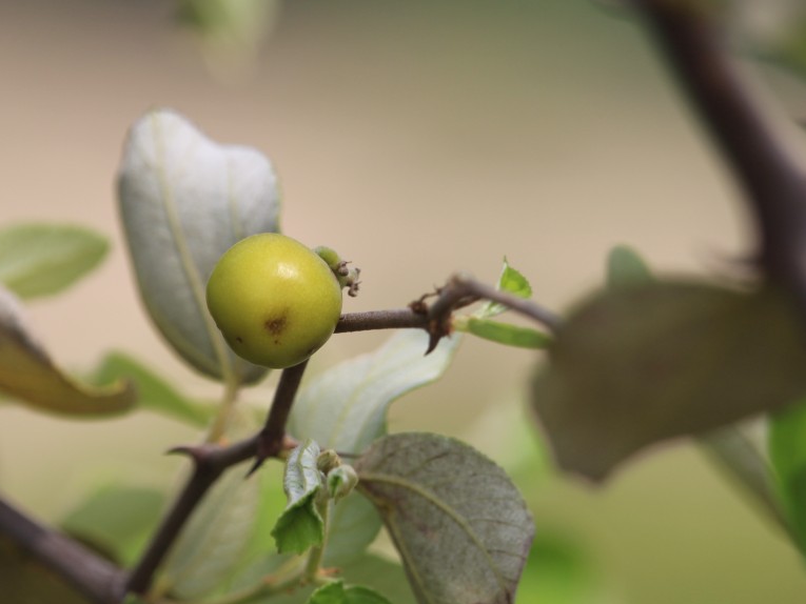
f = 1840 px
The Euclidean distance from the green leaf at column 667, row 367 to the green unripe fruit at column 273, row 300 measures 5 cm.
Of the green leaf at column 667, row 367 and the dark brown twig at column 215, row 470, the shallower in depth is the green leaf.
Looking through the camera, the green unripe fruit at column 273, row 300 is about 21 cm away.
